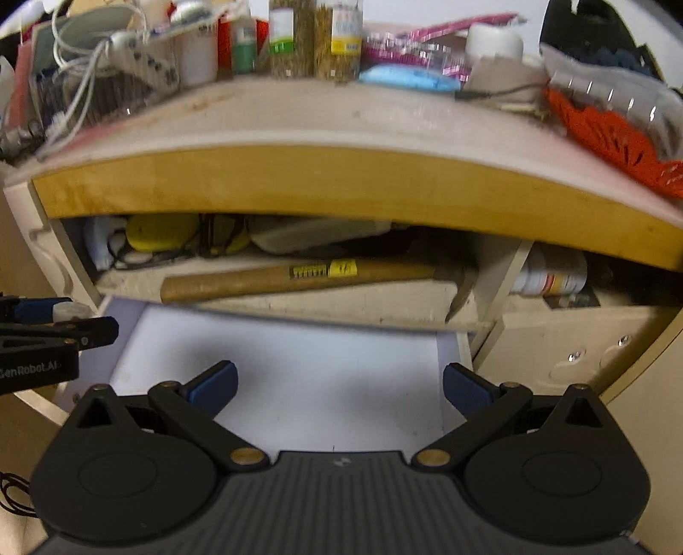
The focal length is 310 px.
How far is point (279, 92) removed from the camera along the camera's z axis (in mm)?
261

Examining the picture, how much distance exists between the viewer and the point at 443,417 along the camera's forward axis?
305mm

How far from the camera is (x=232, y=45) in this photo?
0.33 m

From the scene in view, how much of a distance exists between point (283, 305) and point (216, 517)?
26.6 centimetres

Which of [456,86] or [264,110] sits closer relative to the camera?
[264,110]

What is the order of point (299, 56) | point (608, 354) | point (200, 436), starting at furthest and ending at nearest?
point (299, 56) > point (608, 354) > point (200, 436)

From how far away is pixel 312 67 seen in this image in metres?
0.33

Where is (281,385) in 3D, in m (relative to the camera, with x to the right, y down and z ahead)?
(-0.063, 0.105, 0.334)

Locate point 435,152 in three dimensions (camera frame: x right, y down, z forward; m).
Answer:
(0.055, -0.078, 0.164)

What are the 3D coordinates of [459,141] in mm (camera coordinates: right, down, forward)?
(74, -91, 172)

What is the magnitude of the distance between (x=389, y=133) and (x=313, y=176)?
0.173 ft

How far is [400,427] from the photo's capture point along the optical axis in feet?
1.00

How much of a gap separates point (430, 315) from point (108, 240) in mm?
377

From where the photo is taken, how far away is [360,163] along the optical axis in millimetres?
174

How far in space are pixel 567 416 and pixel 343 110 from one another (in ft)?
0.73

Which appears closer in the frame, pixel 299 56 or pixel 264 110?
pixel 264 110

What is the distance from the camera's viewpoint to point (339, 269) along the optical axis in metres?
0.30

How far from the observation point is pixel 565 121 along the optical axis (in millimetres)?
232

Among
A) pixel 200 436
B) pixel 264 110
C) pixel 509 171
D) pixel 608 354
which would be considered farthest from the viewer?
pixel 608 354

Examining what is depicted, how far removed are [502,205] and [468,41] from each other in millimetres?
334

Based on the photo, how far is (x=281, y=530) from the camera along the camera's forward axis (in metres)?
0.04

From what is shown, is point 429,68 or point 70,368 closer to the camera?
point 70,368

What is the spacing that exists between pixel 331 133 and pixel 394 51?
0.29 meters
